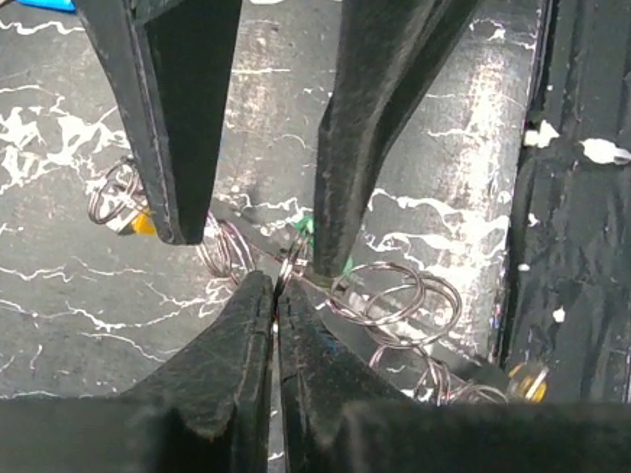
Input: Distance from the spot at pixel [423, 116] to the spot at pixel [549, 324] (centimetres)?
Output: about 12.7 cm
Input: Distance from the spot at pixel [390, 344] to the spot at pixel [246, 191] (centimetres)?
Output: about 11.0 cm
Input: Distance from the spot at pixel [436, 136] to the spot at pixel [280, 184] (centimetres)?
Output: about 8.8 cm
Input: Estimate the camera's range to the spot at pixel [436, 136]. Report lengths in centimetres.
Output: about 33.8 cm
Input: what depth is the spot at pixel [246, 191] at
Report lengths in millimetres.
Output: about 335 mm
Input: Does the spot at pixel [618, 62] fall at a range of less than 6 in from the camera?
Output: no
